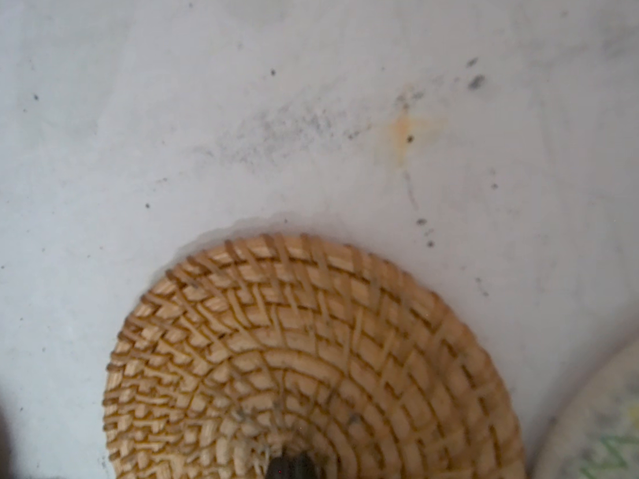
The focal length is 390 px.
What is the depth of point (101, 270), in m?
0.108
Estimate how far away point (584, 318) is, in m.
0.078
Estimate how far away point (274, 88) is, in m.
0.087
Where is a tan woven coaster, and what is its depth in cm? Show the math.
Pixel: (286, 345)
Endpoints: (104, 409), (511, 407)
Apparent span = sqrt((511 - 104)**2 + (409 - 407)**2) = 407 px
True span ~ 10.2 cm
Depth = focal length * true span / apparent span = 390 * 10.2 / 407 = 9.8 cm
